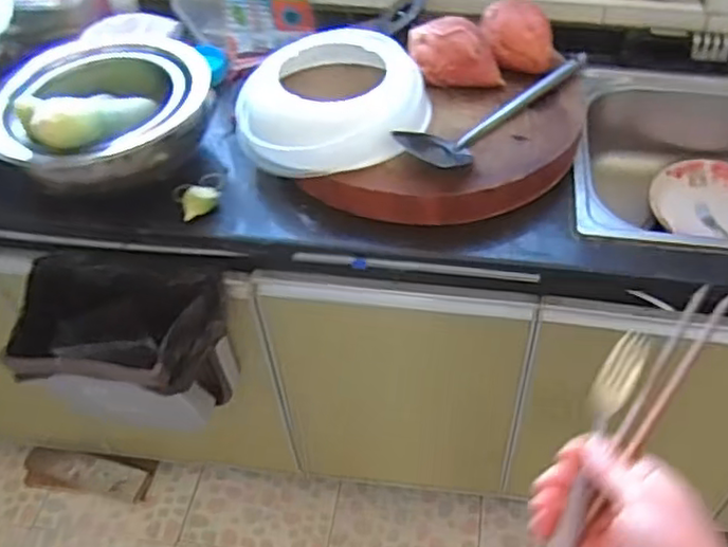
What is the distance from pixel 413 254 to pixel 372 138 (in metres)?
0.150

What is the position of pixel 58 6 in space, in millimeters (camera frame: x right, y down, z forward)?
(-427, -375, 999)

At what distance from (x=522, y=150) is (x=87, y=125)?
503 millimetres

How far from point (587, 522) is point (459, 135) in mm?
549

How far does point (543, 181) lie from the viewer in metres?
0.819

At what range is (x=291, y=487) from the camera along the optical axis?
1.445 metres

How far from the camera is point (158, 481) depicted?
1427 mm

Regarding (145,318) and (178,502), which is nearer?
(145,318)

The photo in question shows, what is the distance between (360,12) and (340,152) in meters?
0.359

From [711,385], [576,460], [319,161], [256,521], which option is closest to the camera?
[576,460]

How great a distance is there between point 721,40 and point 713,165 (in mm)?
194

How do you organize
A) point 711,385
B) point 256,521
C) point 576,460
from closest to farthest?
1. point 576,460
2. point 711,385
3. point 256,521

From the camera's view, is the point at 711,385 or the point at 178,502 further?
the point at 178,502

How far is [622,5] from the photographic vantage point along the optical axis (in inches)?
39.77

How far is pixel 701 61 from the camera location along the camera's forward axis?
0.981 m

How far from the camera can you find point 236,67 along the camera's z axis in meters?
1.054

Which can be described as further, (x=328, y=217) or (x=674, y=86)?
(x=674, y=86)

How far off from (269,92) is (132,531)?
3.050ft

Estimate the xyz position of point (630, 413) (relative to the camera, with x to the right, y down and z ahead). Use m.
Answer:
(0.177, 0.093, 0.444)

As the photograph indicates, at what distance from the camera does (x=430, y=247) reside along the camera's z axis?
84.1cm

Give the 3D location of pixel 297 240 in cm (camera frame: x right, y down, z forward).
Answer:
(-7.9, -4.0, 84.5)

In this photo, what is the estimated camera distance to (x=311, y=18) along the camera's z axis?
3.625ft

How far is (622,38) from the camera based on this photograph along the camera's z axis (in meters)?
1.001
